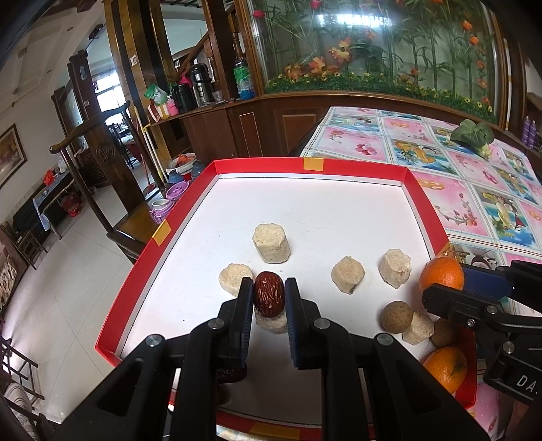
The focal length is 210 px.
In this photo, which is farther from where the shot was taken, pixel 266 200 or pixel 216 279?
pixel 266 200

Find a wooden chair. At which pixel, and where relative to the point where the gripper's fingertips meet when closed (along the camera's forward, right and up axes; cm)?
(124,179), offset (65.1, -66.9, 26.4)

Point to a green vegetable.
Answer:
(473,135)

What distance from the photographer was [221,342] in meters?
0.072

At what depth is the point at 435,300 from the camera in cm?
8.7

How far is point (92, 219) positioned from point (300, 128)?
2.734 meters

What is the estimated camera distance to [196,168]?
1465 millimetres

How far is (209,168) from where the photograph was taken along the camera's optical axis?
0.261 meters

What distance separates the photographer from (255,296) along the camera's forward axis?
115mm

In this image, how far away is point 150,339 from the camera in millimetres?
64

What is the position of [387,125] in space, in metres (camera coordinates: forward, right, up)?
(0.429, 0.306, 0.270)

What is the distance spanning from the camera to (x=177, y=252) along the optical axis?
19.2 cm

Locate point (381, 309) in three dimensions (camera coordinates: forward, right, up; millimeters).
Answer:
(128, 82, -58)

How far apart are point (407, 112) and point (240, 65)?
3.621 feet

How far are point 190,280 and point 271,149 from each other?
1.482 meters

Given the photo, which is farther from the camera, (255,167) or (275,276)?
(255,167)

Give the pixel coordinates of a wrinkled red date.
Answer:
(268,294)

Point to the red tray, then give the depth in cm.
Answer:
[315,175], 25.3 cm

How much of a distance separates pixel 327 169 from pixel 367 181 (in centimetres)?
5.3

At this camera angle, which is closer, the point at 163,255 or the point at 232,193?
the point at 163,255

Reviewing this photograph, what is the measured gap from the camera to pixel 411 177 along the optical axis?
7.98 inches
